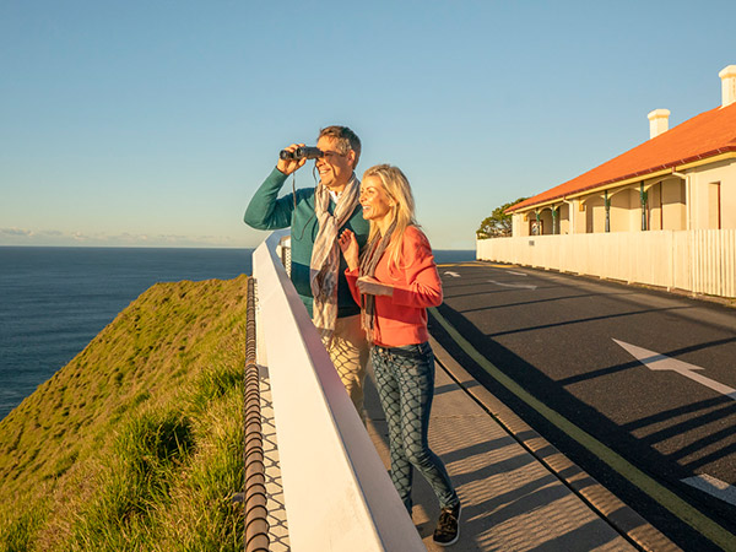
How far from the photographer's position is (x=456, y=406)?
515 cm

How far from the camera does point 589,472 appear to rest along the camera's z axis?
4005 mm

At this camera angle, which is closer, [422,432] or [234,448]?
[422,432]

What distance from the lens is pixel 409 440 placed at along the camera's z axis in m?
2.79

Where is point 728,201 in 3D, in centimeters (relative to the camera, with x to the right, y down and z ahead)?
(976, -201, 1584)

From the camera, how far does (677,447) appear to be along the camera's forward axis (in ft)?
14.7

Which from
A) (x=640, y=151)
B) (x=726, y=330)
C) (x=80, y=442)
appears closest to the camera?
(x=726, y=330)

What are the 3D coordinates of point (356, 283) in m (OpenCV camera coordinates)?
(-0.05, 0.04, 2.62)

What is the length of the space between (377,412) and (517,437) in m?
1.14

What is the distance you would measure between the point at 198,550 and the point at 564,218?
3244cm

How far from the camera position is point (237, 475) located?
132 inches

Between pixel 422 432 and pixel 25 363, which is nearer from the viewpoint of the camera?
pixel 422 432

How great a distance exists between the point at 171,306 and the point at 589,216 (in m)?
19.5

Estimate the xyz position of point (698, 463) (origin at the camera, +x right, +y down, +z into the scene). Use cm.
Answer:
(237, 134, 419)

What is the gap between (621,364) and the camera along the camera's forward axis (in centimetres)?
692

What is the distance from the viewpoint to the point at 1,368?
5082 centimetres

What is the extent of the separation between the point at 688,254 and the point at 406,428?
1338 cm

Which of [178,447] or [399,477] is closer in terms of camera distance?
[399,477]

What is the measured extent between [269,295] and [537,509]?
6.51 feet

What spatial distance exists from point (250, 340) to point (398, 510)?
317 cm

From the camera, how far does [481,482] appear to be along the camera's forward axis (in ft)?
11.8

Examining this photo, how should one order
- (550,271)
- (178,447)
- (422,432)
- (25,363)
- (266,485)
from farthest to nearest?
(25,363) > (550,271) > (178,447) > (422,432) > (266,485)

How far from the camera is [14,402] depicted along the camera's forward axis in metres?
39.3
